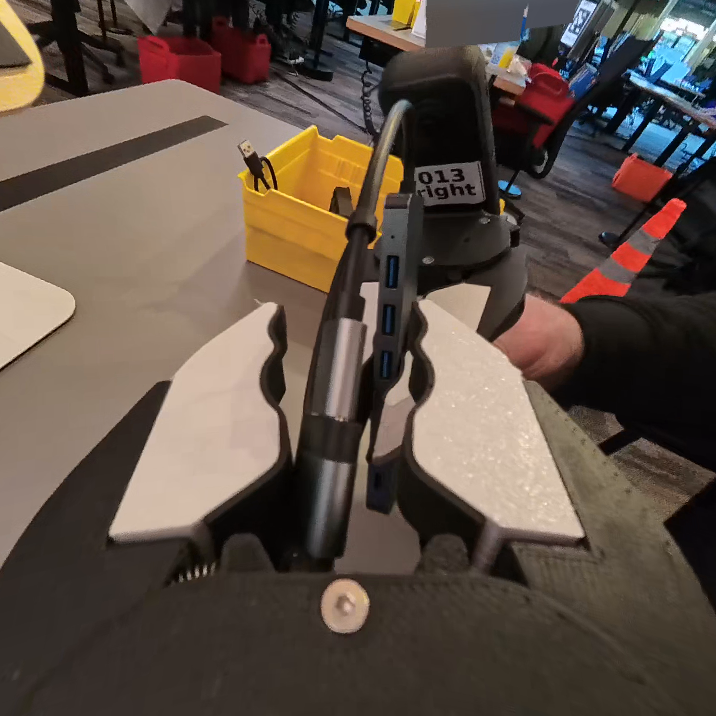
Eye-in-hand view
[INFO] extra depth of the surface at column 541, row 232 over the surface at column 272, row 630 (cm): 254.9
[INFO] distance camera to the surface at column 43, row 489 (cm): 24.6
[INFO] measured depth of the surface at column 96, row 254 (cm): 38.6
[INFO] the surface at column 358, row 60/the surface at column 547, row 110 farther from lens: surface at column 358, row 60
[INFO] the surface at column 434, row 433 camera distance (cm): 7.9
[INFO] the surface at column 358, row 60 to the surface at column 547, row 110 straight line (cm): 373.3
